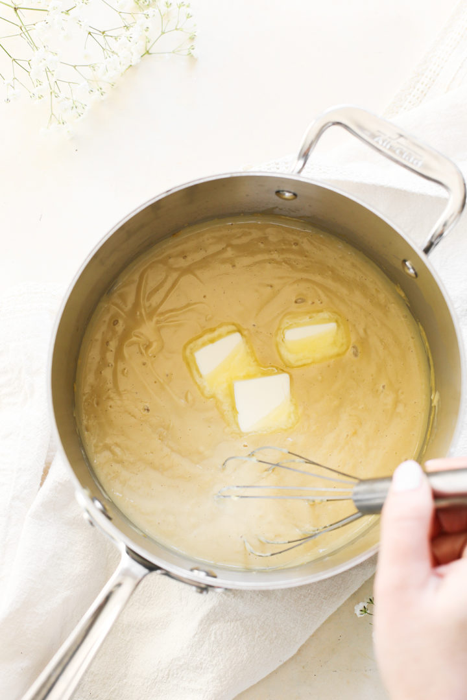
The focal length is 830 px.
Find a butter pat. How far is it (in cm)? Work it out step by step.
Location: (311, 338)
Edges: (277, 344), (349, 331)
Apparent size = sqrt((349 - 277)^2 + (344 - 331)^2) = 73 px
True size: about 4.1 cm
Depth = focal length * true size / apparent size = 830 * 4.1 / 73 = 46.6 cm
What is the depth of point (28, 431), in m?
0.453
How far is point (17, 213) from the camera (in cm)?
49.0
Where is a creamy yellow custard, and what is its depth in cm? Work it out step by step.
Location: (219, 387)
Edges: (96, 474), (395, 291)
Apparent size = sqrt((395 - 96)^2 + (474 - 291)^2) = 351 px
True size: about 19.7 cm
Depth = focal length * true size / apparent size = 830 * 19.7 / 351 = 46.6 cm
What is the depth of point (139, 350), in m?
0.472
